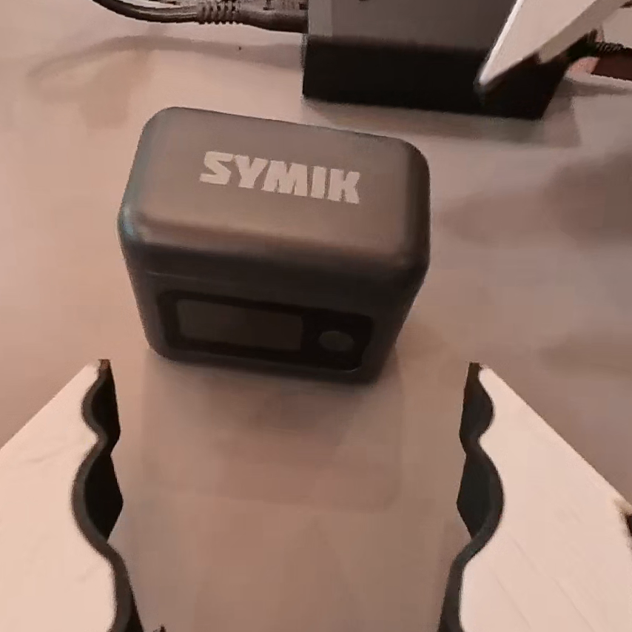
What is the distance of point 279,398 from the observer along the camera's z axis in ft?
0.607

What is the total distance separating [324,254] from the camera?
0.143m

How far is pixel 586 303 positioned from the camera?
0.220 metres

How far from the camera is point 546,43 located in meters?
0.160

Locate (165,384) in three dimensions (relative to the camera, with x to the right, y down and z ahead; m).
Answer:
(-0.047, 0.023, 0.183)

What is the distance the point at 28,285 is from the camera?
198 mm

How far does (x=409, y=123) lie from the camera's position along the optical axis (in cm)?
26.2

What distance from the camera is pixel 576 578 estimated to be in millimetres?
74

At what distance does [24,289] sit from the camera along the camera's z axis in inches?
7.75

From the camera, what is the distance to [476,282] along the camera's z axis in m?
0.220

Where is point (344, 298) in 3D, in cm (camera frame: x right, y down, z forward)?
(0.7, -0.3, 15.1)
